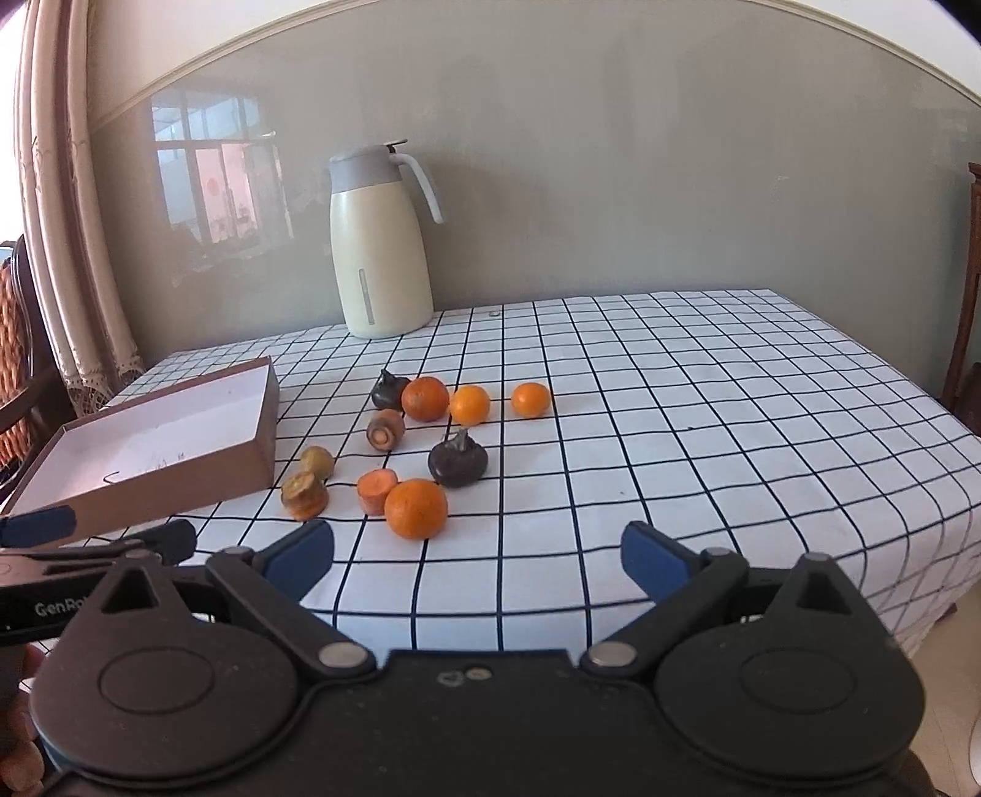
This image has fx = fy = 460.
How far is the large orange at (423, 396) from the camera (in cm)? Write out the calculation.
Actual size: about 4.1 cm
Edge pixels: (415, 379), (435, 420)
Size in pixels = sqrt((435 - 415)^2 + (420 - 379)^2) = 46 px
Depth = focal length * actual size / size in pixels = 460 * 4.1 / 46 = 41.0 cm
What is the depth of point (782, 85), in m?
0.494
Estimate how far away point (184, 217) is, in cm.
65.5
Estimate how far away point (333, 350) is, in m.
0.620
